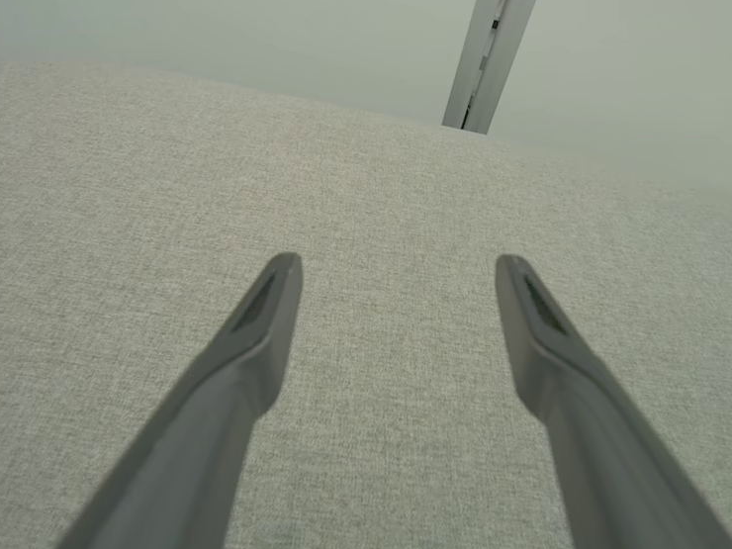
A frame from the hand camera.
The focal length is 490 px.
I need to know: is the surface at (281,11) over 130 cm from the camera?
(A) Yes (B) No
B
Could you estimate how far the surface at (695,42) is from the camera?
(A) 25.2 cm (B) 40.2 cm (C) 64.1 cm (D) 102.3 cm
C
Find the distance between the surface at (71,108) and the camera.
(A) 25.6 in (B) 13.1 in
B
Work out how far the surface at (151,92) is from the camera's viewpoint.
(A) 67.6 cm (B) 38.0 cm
B
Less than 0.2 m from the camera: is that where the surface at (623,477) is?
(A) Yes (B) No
A
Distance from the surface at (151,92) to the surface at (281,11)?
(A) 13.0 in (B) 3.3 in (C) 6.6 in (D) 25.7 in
A
